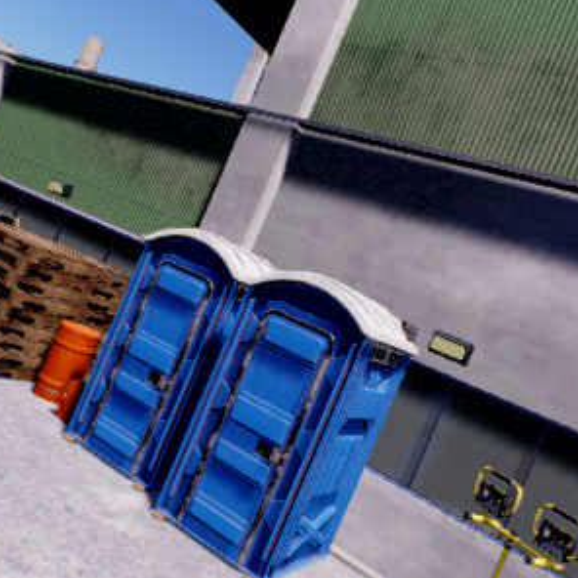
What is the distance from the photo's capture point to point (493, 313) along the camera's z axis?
292 inches

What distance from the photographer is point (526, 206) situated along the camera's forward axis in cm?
751

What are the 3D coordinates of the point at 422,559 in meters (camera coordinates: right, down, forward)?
(1.55, 3.13, 7.19)

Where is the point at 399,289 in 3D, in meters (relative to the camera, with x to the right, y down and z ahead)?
(1.42, 0.02, 8.07)

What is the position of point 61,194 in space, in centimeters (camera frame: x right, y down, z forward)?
(-423, -175, 1161)

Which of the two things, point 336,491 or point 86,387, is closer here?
point 336,491

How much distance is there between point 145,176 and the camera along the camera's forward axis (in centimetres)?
1091

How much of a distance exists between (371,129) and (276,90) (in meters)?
1.74

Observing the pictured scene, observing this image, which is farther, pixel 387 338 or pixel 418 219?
pixel 418 219

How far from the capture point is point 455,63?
8.40 metres

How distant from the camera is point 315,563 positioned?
7072 mm

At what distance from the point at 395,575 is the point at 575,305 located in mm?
3732

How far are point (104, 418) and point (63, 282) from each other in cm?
257

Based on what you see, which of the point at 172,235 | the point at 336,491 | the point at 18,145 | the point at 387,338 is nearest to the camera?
the point at 387,338

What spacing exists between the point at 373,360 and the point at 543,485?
2448 mm

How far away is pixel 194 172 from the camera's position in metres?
10.4

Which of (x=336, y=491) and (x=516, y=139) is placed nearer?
(x=336, y=491)

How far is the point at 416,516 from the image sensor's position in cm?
733

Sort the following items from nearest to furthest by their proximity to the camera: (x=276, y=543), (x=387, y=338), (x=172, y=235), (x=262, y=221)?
(x=276, y=543) < (x=387, y=338) < (x=172, y=235) < (x=262, y=221)

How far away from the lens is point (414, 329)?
7227 mm

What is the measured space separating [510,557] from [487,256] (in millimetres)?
3409

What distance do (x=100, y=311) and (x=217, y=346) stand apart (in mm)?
3394

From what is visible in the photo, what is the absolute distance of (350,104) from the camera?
9.09 meters
